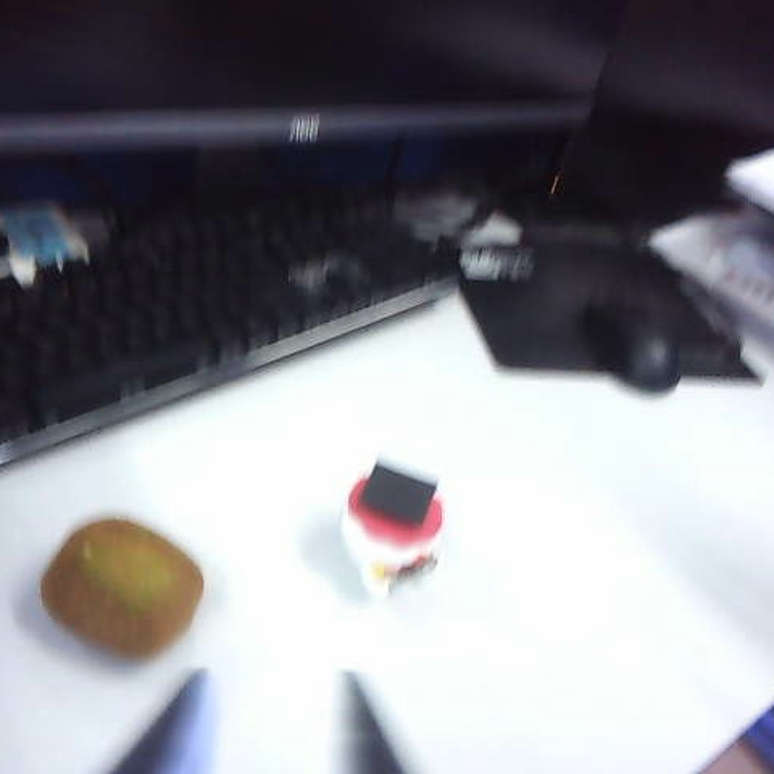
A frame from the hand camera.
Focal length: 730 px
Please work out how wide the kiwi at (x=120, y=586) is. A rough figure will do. Around 3 inches
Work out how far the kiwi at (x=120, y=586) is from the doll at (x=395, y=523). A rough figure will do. Around 5 inches
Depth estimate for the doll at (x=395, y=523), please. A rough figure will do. Around 14 inches
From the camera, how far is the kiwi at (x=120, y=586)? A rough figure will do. Around 13 inches
